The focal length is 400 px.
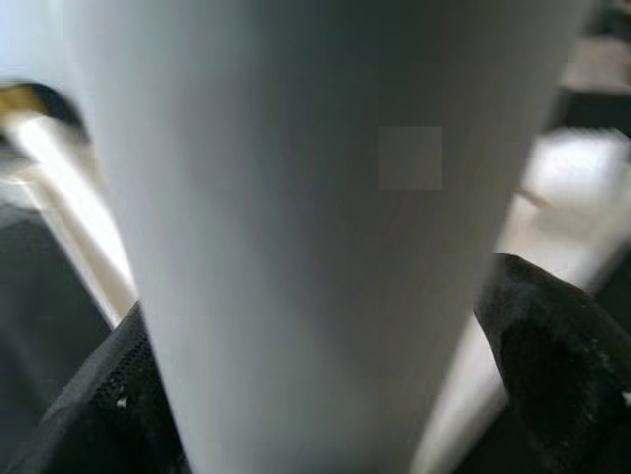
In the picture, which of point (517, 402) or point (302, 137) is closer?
point (302, 137)

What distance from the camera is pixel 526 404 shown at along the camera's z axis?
7.3 cm

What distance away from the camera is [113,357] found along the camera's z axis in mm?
63

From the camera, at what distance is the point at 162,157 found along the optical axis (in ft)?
0.175

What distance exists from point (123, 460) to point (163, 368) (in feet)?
0.045

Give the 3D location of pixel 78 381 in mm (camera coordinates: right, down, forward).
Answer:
(-36, 22, 61)

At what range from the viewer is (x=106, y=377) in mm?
60

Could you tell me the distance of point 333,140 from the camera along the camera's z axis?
0.047 meters

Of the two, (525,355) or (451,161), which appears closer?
(451,161)

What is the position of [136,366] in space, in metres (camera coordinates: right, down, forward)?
(-0.028, 0.020, 0.062)

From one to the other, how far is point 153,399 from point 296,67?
0.054 m

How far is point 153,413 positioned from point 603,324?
7.2 cm

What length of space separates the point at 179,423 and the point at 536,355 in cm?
6.4

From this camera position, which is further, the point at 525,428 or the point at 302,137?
the point at 525,428

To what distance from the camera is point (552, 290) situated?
0.228 feet

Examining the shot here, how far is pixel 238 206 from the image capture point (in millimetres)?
53

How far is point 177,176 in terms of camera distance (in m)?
0.054
